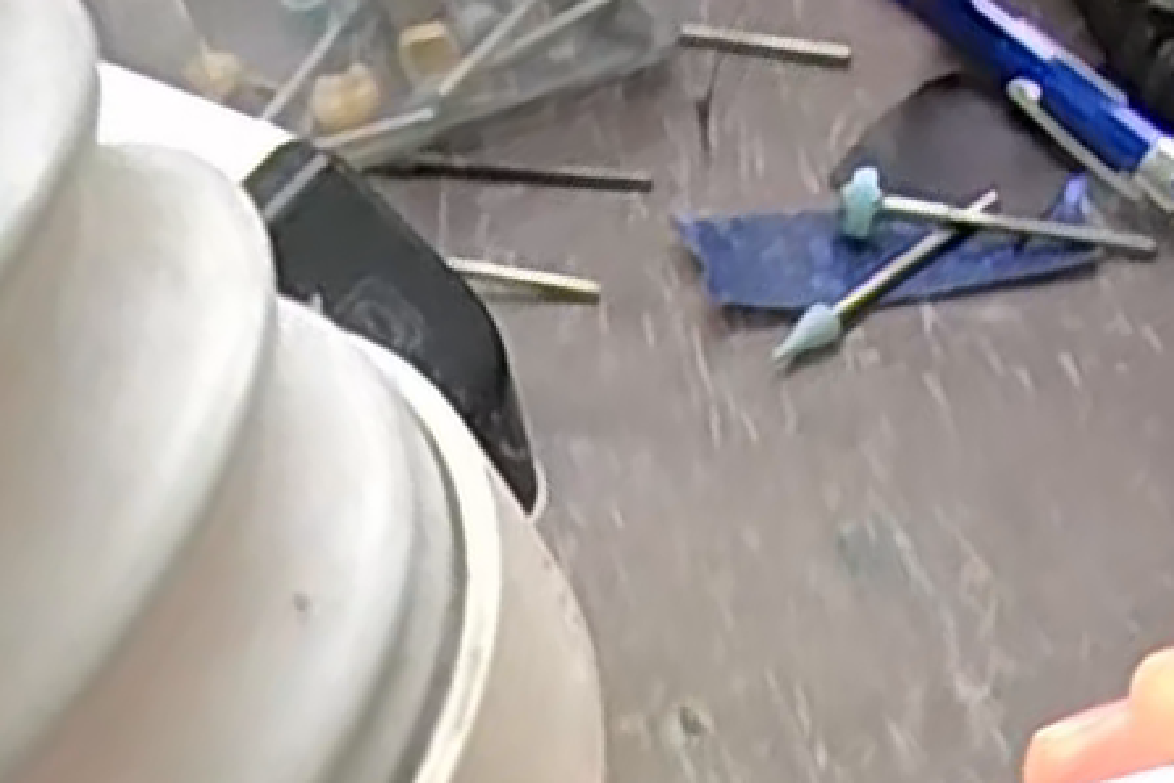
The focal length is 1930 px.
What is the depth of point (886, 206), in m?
0.28
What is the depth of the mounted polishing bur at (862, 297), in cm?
28.1
